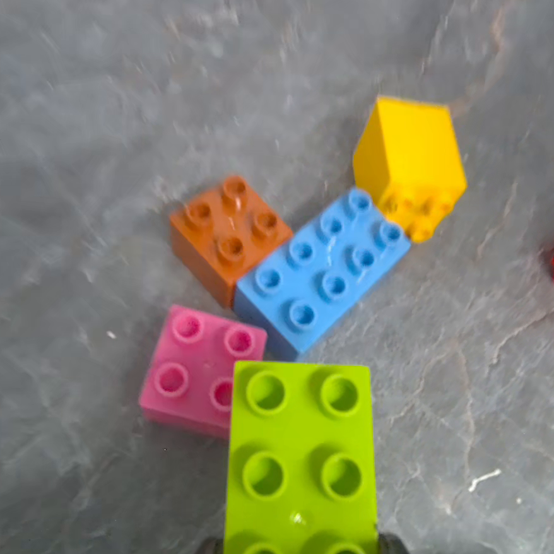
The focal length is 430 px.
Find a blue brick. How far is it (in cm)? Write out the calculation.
Position in the image: (313, 277)
Endpoints: (290, 241), (351, 306)
Size in pixels = sqrt((351 - 290)^2 + (306 - 241)^2) = 89 px
Real size: about 3.0 cm
Distance = focal length * real size / size in pixels = 430 * 3.0 / 89 = 14.5 cm
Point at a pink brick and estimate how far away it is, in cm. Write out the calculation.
Position in the image: (204, 343)
Endpoints: (185, 427), (219, 317)
Size in pixels = sqrt((219 - 185)^2 + (427 - 317)^2) = 115 px
Real size: about 3.3 cm
Distance = focal length * real size / size in pixels = 430 * 3.3 / 115 = 12.3 cm
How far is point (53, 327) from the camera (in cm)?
14.3
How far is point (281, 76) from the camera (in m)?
0.21
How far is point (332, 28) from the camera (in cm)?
22.8
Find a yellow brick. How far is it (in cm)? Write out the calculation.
Position in the image: (406, 154)
Endpoints: (389, 219), (437, 105)
Size in pixels = sqrt((437 - 389)^2 + (219 - 105)^2) = 124 px
Real size: about 5.1 cm
Distance = focal length * real size / size in pixels = 430 * 5.1 / 124 = 17.7 cm
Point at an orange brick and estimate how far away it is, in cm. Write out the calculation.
Position in the image: (229, 230)
Endpoints: (194, 199), (255, 266)
Size in pixels = sqrt((255 - 194)^2 + (266 - 199)^2) = 91 px
Real size: about 2.9 cm
Distance = focal length * real size / size in pixels = 430 * 2.9 / 91 = 13.7 cm
